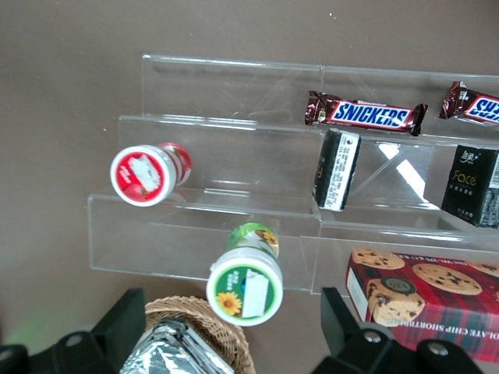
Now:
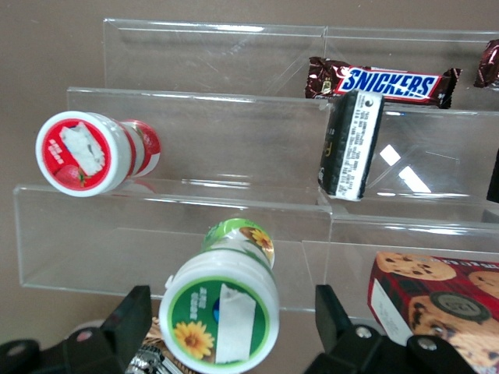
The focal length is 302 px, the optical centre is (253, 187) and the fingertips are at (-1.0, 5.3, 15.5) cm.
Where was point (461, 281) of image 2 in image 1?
[406, 270]
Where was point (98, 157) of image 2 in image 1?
[155, 179]
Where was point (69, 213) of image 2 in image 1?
[128, 216]
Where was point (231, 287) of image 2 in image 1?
[254, 271]
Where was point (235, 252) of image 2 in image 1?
[254, 249]
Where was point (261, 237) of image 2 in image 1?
[270, 237]
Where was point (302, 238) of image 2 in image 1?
[300, 234]
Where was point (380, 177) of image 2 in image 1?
[360, 187]
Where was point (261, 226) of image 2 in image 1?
[269, 228]
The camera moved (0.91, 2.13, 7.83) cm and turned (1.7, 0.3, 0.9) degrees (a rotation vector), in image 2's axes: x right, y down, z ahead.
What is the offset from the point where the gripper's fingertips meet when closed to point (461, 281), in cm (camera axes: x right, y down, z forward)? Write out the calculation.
In image 1: (406, 270)
Lens distortion: small
With the camera's turn undone = (406, 270) rotated by (-1.7, -0.3, -0.9) degrees = (407, 277)
Shift in x = 407 - 461 = -54 px
Pixels from centre = 407 - 253 = 154 px
Depth = (focal length * move right - pixels from centre * move ahead) / shift = (302 * 0.91 - 154 * 7.83) / (-54) = (274.82 - 1205.82) / (-54) = -931 / (-54) = 17.2 cm
Right of the camera: about 12.0 cm
Down from the camera: about 5.5 cm
From the fingertips = (right, down, depth) - fingertips = (12.0, 5.5, 17.2) - (-1.0, 5.3, 15.5) = (13.0, 0.2, 1.7) cm
Between the fingers? no
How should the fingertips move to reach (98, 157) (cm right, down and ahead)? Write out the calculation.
In image 1: (155, 179)
Lens distortion: small
With the camera's turn undone = (155, 179) rotated by (-1.7, -0.3, -0.9) degrees = (153, 190)
Shift in x = 153 - 98 = 55 px
Pixels from centre = 153 - 253 = -100 px
Depth = (focal length * move right - pixels from centre * move ahead) / shift = (302 * 0.91 - (-100) * 7.83) / 55 = (274.82 - (-783)) / 55 = 1057.82 / 55 = 19.2 cm
Right of the camera = (x - centre x) * depth / focal length = (98 - 253) * 19.2 / 302 = -9.9 cm
Down from the camera = (y - centre y) * depth / focal length = (157 - 187) * 19.2 / 302 = -1.9 cm
From the fingertips = (right, down, depth) - fingertips = (-9.9, -1.9, 19.2) - (-1.0, 5.3, 15.5) = (-8.9, -7.2, 3.7) cm
Between the fingers? no
